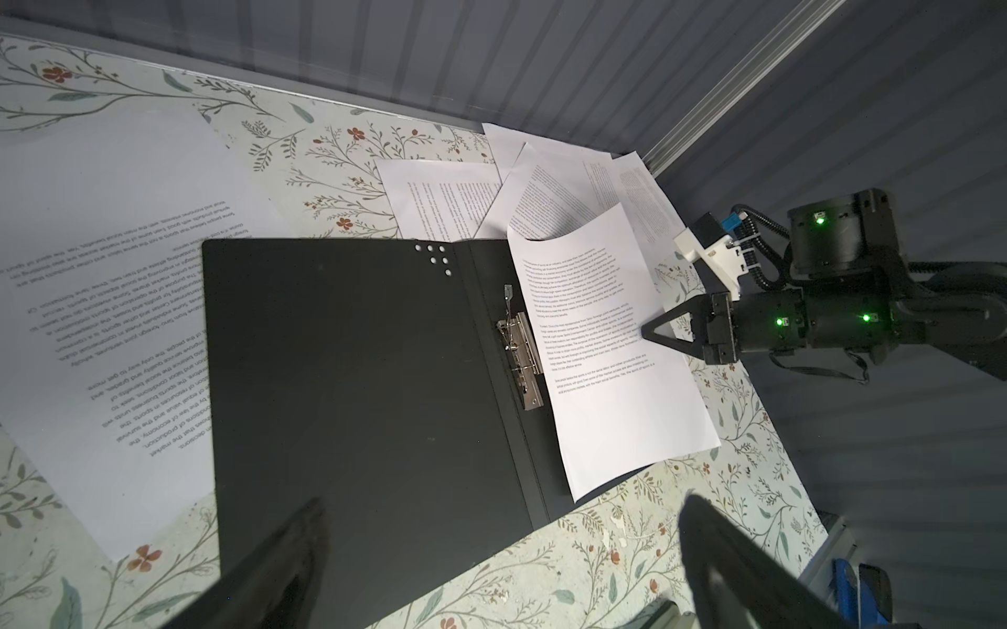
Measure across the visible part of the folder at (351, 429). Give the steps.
Real span: about 30.2 cm
Edges: (213, 437), (552, 418)
Apparent span = sqrt((552 - 213)^2 + (437 - 418)^2) = 340 px
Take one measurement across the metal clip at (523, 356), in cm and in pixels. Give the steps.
Real span: about 12.4 cm
Edges: (505, 300), (539, 407)
Apparent span = sqrt((539 - 505)^2 + (407 - 300)^2) = 112 px
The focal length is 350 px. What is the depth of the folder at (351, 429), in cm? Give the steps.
Distance from the camera = focal length * real span / apparent span = 350 * 30.2 / 340 = 31.1 cm
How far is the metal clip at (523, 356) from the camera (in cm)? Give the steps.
Distance from the camera = focal length * real span / apparent span = 350 * 12.4 / 112 = 38.8 cm
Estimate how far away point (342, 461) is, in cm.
28.8
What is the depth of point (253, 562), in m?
0.07
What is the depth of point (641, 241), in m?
0.64
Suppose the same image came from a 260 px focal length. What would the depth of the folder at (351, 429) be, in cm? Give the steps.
Distance from the camera = focal length * real span / apparent span = 260 * 30.2 / 340 = 23.1 cm
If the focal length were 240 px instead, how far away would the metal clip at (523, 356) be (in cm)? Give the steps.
Distance from the camera = focal length * real span / apparent span = 240 * 12.4 / 112 = 26.6 cm
